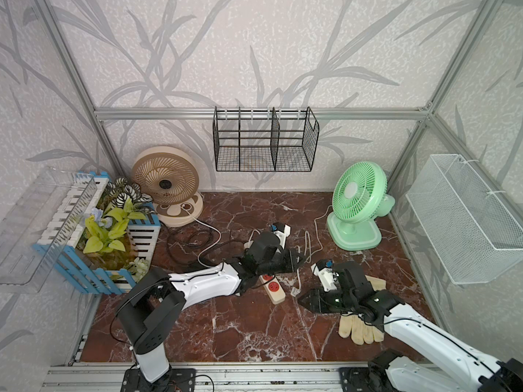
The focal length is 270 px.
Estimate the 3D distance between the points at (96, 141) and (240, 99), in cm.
56.5
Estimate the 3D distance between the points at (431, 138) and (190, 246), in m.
0.985
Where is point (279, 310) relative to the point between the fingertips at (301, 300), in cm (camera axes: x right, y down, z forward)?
-5.8, 5.5, 6.9
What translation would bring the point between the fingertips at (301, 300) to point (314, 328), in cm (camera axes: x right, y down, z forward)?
4.9, 9.8, 3.5
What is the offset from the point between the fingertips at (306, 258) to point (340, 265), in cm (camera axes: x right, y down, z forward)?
6.2, -0.4, -12.7
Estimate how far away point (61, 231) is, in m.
0.646
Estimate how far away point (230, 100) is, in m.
0.950
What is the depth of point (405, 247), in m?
1.078
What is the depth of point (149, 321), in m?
0.461
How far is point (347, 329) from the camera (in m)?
0.836
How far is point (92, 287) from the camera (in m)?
0.898
